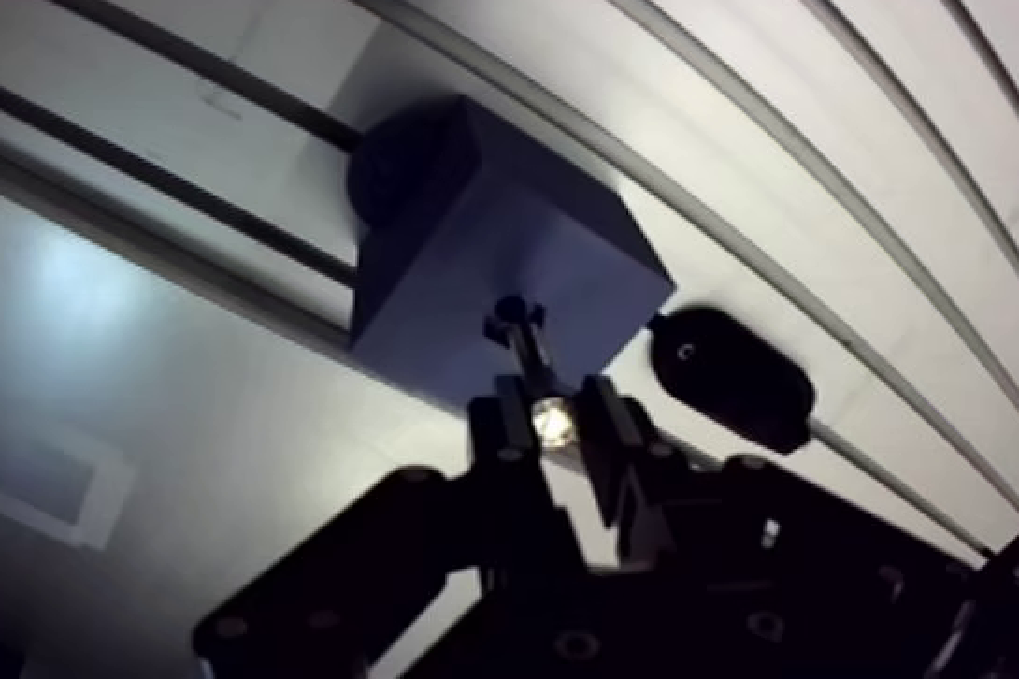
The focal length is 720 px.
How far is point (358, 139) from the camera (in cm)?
26.0
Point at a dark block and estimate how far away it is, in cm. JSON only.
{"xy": [498, 225], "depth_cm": 19.9}
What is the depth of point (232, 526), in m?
0.355
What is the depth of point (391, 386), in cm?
30.7
